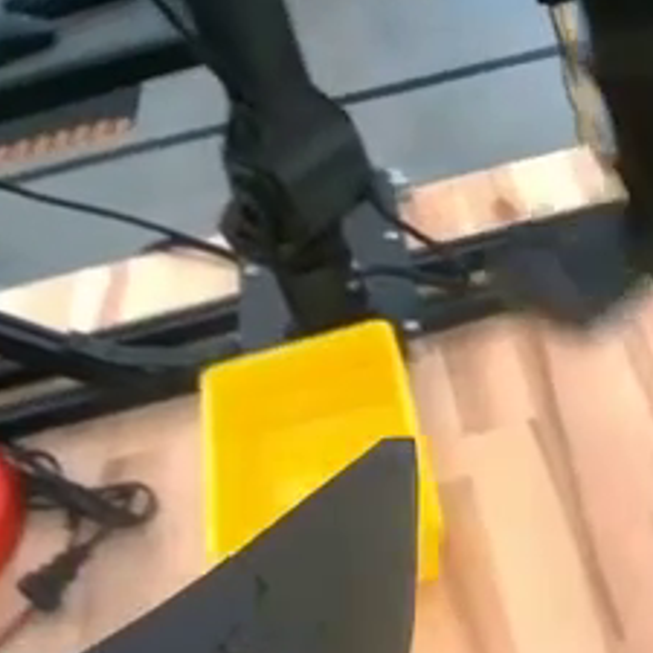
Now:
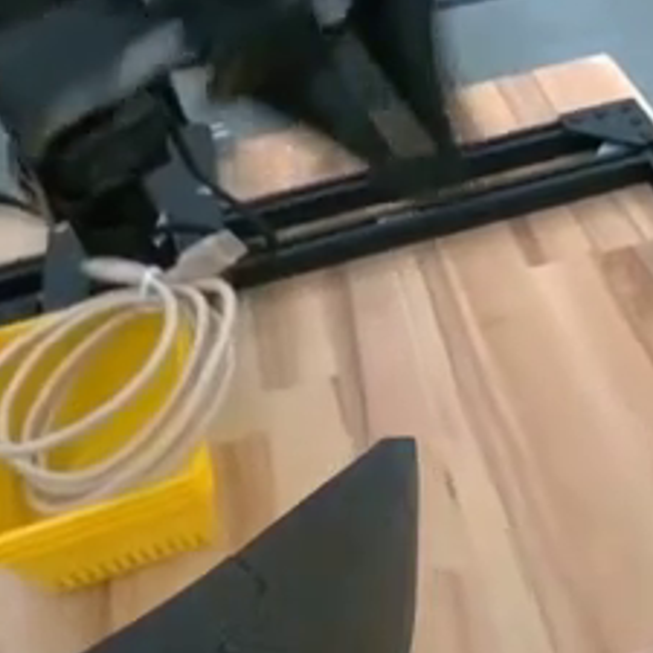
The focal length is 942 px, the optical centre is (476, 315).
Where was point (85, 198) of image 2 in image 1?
[297, 241]
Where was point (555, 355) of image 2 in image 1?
out of view
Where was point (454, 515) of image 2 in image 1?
out of view
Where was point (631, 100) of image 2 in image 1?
out of view
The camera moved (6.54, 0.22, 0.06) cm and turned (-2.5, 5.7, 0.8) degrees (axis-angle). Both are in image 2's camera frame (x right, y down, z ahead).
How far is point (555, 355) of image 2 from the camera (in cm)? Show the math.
Match in image 1: out of view, so can't triangulate
Depth by eye: about 57.4 cm
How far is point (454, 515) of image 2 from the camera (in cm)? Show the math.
Match in image 1: out of view, so can't triangulate
Depth by eye: about 49.9 cm
